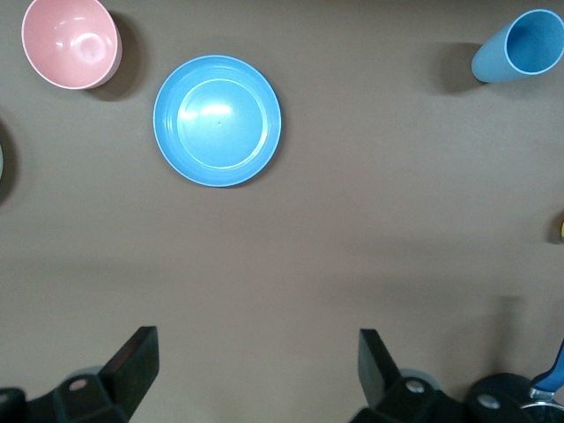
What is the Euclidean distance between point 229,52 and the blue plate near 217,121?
109 millimeters
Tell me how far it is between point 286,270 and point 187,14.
443 millimeters
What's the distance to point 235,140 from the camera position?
549 millimeters
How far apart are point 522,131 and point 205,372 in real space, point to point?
682 millimeters
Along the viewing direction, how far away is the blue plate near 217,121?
545 millimeters
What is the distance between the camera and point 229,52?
536 millimeters
